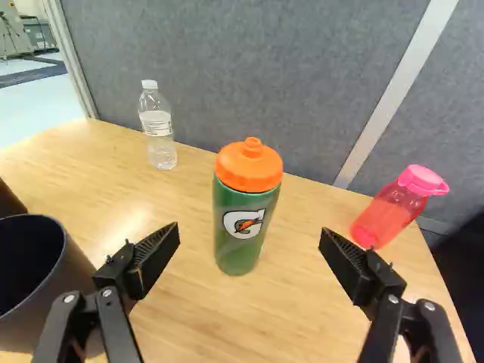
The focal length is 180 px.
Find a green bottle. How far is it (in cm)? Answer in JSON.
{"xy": [247, 177], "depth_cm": 16.2}
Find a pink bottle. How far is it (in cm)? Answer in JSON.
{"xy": [401, 200], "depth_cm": 28.6}
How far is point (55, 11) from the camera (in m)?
0.446
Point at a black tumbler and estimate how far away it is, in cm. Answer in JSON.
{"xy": [42, 264], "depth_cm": 18.0}
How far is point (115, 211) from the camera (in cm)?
35.9
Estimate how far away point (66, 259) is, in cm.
13.0
